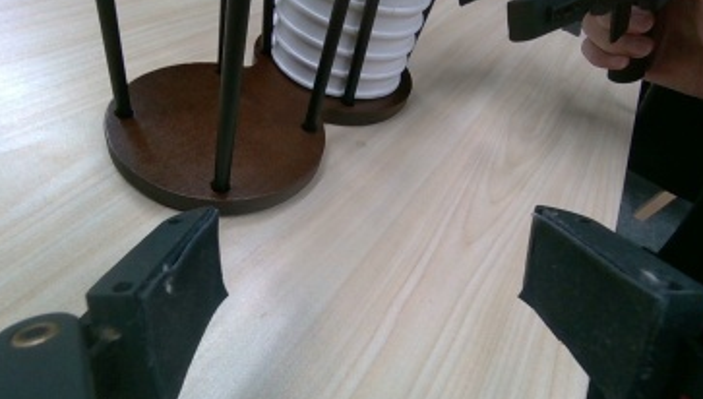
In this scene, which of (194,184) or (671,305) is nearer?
(671,305)

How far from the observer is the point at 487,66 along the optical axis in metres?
0.364

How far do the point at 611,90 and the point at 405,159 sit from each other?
271 millimetres

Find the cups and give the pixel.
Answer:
[347,33]

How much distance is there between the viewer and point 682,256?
1.435 ft

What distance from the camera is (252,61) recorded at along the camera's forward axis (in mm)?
273

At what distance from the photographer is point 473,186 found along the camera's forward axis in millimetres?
251

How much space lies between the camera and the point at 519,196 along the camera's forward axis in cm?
25.7

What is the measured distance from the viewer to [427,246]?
210mm

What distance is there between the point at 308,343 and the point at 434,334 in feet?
0.180

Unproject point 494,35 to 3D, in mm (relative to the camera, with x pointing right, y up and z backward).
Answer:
(138, 158, -413)

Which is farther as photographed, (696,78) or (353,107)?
(696,78)

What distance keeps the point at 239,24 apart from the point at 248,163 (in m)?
0.085

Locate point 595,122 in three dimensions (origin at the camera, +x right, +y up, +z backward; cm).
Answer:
(19.8, 6.2, -34.9)

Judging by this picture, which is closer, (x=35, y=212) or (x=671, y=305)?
(x=671, y=305)

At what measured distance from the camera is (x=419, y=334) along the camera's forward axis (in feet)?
0.581

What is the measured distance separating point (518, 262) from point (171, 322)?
18.8 cm

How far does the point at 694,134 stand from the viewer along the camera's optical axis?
1.239 m
